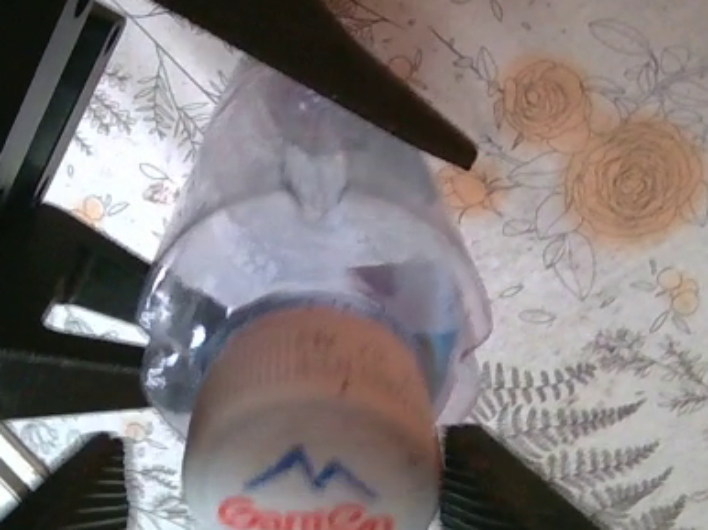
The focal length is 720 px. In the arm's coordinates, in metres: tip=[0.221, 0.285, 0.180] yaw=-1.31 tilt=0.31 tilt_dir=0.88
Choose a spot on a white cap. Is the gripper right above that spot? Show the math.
White cap: at (316, 470)
Spot straight below the gripper: (287, 462)
Offset right in the image: about 0.005 m
Offset up in the image: about 0.005 m
Image right, in the arm's axes = (cos(yaw), sin(yaw)) = (cos(-1.31), sin(-1.31)) = (0.258, -0.966)
Image up, in the arm's axes = (-sin(yaw), cos(yaw)) = (0.966, 0.258)
Move = offset right * image right + offset up * image up = 0.005 * (0.258, -0.966) + 0.005 * (0.966, 0.258) = (0.006, -0.004) m
Target = tip + move = (0.221, 0.285) + (0.006, -0.004) = (0.227, 0.281) m
Distance to move = sqrt(0.006^2 + (-0.004)^2) = 0.007 m
Lined up (within 0.02 m)? 0.007 < 0.02, so yes
